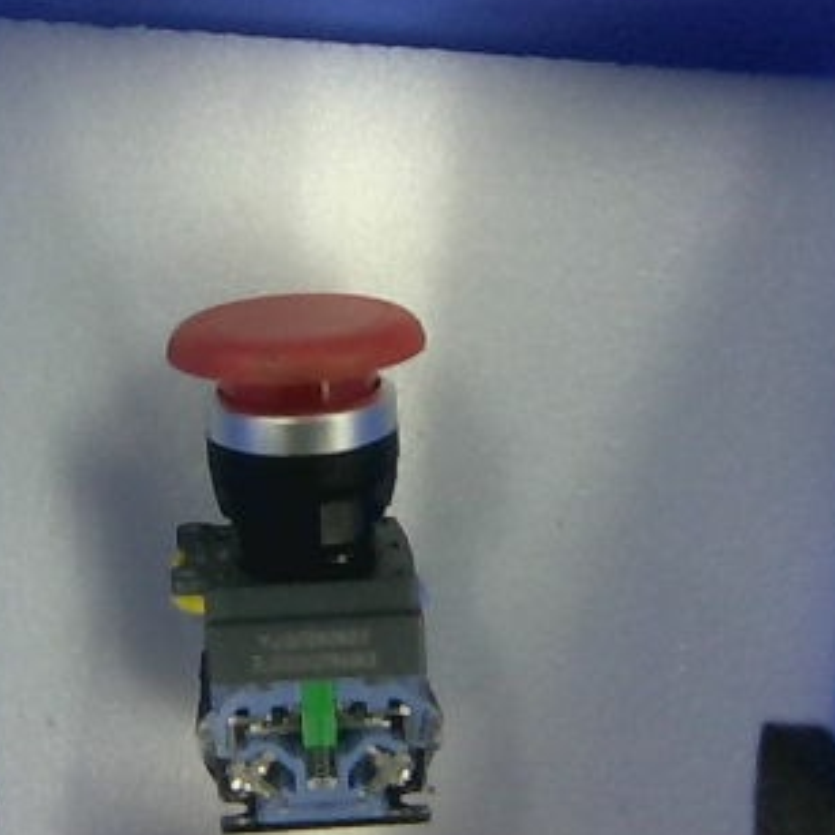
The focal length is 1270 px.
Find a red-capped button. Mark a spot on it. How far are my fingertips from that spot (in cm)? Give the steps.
Where the fingertips would meet: at (365, 760), depth: about 16.0 cm
Red-capped button: at (311, 352), depth: about 17.7 cm
Forward = object depth - fingertip depth = 17.7 - 16.0 = 1.7 cm
Right of the fingertips: about -0.6 cm
Down from the fingertips: about -5.1 cm
Straight-line distance = sqrt(forward^2 + right^2 + down^2) = sqrt(1.7^2 + (-0.6)^2 + (-5.1)^2) = 5.4 cm
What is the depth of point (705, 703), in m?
0.23
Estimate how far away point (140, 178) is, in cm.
20.8
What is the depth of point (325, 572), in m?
0.18
